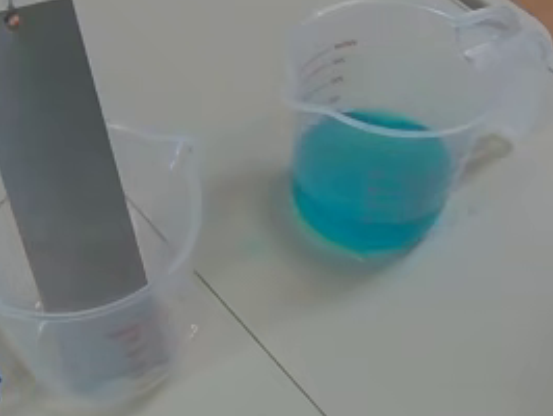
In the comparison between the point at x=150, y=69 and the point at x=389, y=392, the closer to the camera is the point at x=389, y=392.
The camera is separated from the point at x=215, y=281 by 15.0 inches.
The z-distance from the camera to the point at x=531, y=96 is 18.9 inches.
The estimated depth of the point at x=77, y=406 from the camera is 13.1 inches.
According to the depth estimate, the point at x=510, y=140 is 18.0 inches from the camera.
